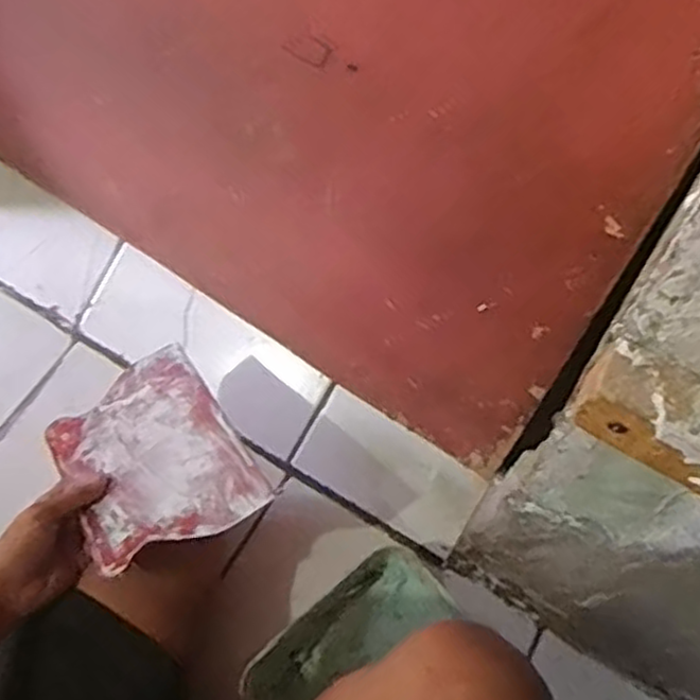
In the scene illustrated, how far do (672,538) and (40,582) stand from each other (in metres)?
0.462

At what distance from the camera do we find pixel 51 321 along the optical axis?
90.1cm

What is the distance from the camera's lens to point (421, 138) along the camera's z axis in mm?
402

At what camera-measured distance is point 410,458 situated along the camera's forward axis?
2.591ft

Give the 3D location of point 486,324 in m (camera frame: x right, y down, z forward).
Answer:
(0.093, -0.018, 0.514)

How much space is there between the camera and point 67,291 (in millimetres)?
902

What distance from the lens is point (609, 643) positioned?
71.1 centimetres

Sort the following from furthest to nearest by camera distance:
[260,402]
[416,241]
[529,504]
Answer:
[260,402]
[529,504]
[416,241]

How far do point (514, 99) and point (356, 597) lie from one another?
536mm

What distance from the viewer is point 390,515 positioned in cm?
79.0

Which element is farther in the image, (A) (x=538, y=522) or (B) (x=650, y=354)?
(A) (x=538, y=522)

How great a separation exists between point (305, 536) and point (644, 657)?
0.345 metres

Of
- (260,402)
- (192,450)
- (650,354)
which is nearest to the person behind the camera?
(650,354)

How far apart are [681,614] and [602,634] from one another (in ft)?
0.425

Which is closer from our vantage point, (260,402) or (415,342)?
(415,342)

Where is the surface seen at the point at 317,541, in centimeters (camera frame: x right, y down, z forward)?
(-3.4, 20.2, 79.9)

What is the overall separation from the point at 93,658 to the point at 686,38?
1.920 feet

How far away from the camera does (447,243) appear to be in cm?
47.1

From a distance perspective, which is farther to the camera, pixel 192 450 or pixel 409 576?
pixel 409 576

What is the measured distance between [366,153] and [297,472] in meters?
0.449

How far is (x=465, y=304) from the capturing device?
514 mm

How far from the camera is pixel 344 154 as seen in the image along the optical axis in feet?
1.521

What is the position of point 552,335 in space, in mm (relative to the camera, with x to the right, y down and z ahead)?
(126, -9, 472)
